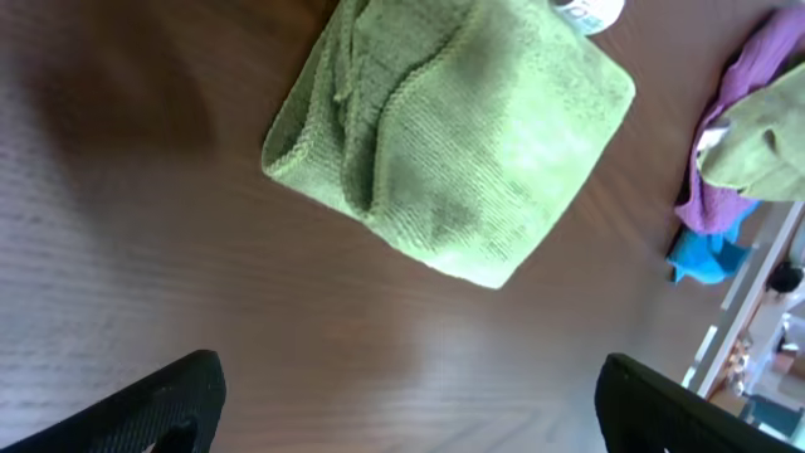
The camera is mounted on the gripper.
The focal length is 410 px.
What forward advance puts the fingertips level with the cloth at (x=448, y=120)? Close to 0.080 metres.
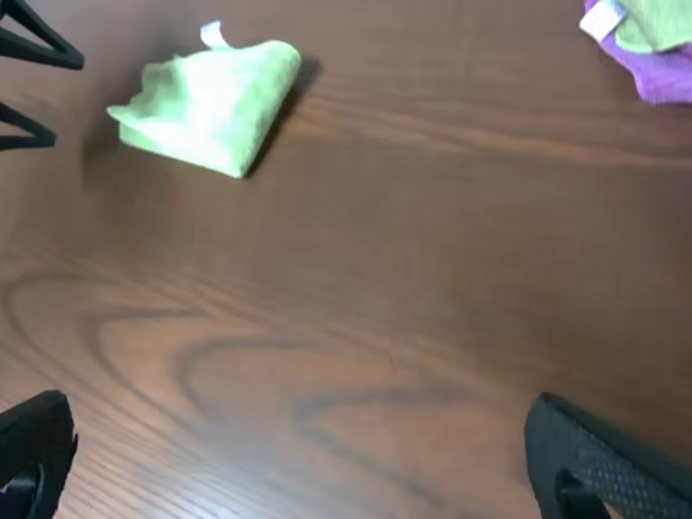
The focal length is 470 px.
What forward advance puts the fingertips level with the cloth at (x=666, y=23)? Close to 0.298 metres.
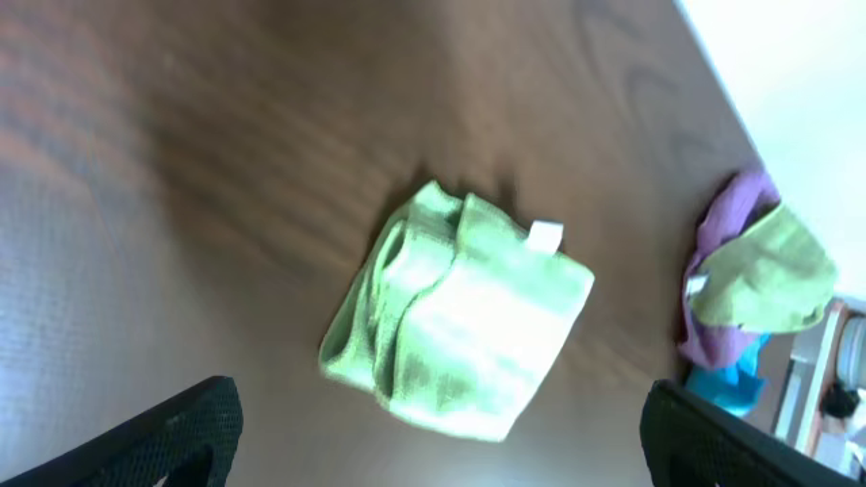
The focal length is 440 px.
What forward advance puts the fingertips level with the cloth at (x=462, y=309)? Close to 0.128 metres.
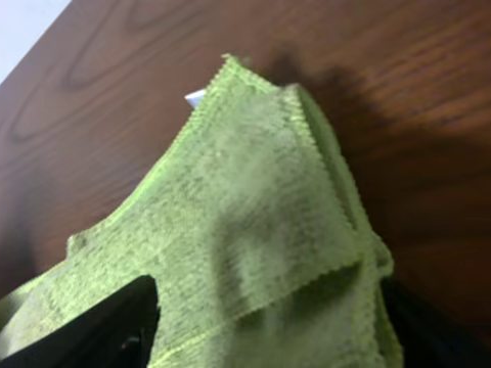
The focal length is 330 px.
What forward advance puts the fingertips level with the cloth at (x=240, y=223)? Close to 0.027 metres.
